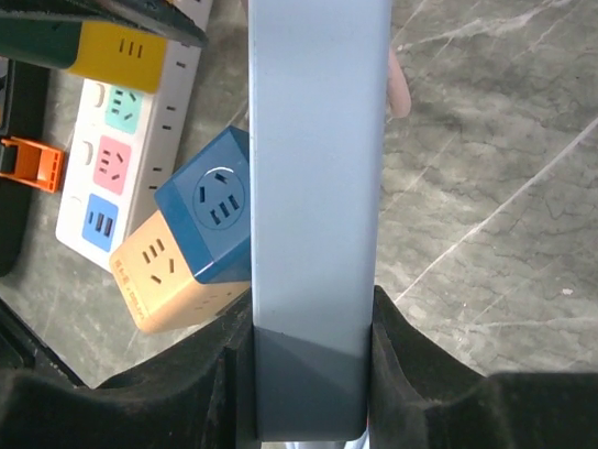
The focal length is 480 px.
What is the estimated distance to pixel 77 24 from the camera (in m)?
0.265

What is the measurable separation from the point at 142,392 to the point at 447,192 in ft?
0.662

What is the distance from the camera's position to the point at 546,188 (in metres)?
0.213

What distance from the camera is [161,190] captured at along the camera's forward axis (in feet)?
0.848

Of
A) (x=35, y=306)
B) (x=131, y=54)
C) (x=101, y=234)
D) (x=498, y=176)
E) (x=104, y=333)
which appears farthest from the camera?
(x=35, y=306)

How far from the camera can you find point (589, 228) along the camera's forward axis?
0.666ft

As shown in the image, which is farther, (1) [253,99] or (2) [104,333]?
(2) [104,333]

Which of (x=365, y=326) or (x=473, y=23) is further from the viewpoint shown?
(x=473, y=23)

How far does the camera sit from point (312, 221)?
10.0 centimetres

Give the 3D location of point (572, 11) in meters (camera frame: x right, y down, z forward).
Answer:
(0.123, -0.096, 0.206)

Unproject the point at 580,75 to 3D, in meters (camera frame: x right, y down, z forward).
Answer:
(0.127, -0.067, 0.204)

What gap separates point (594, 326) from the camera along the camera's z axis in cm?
20.2

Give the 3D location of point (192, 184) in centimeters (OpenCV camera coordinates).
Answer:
(-5.4, -2.0, 24.9)

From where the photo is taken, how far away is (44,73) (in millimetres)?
428

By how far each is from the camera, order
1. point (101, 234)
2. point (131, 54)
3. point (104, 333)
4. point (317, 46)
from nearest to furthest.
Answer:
point (317, 46), point (131, 54), point (101, 234), point (104, 333)

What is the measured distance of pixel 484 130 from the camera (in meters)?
0.228

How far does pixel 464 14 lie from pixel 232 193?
0.146m

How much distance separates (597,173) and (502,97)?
0.183 feet

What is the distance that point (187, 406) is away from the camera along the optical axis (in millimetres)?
69

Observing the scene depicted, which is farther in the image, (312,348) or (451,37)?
(451,37)

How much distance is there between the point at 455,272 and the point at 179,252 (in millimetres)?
147

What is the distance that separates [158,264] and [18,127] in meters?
0.242
